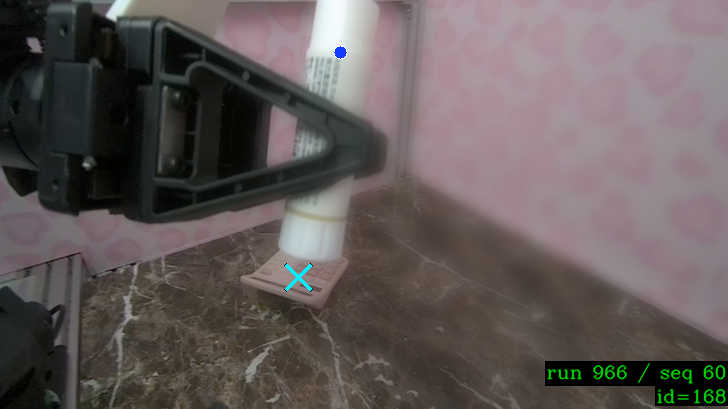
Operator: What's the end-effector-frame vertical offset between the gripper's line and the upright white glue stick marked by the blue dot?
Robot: Up 0.072 m
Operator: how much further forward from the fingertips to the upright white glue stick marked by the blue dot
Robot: 0.069 m
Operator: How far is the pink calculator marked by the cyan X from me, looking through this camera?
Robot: 0.528 m
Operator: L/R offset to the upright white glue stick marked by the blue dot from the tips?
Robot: Right 0.005 m
